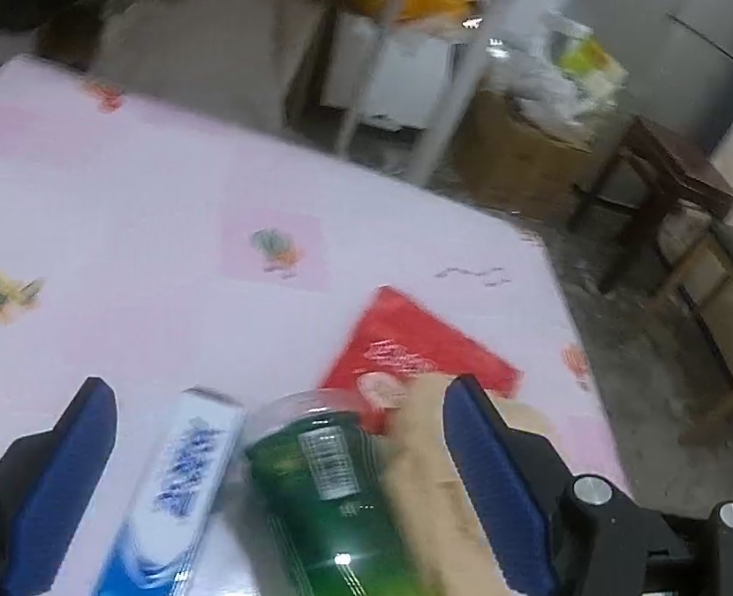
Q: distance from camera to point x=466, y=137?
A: Its depth is about 1611 millimeters.
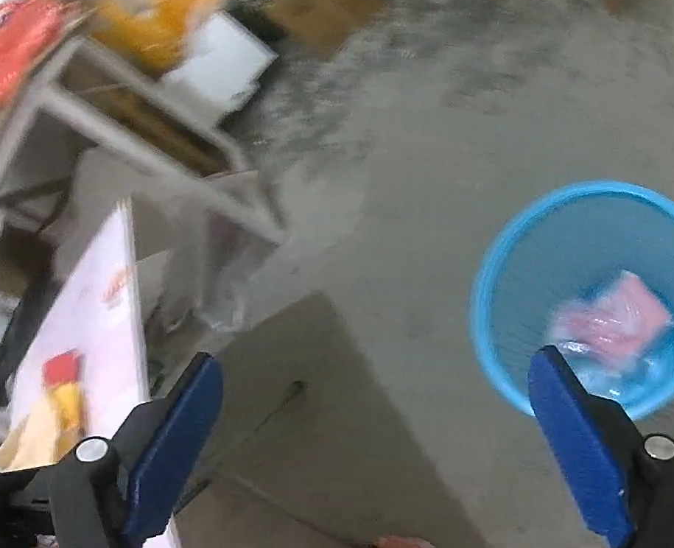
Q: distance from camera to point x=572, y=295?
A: Its depth is about 516 millimeters.
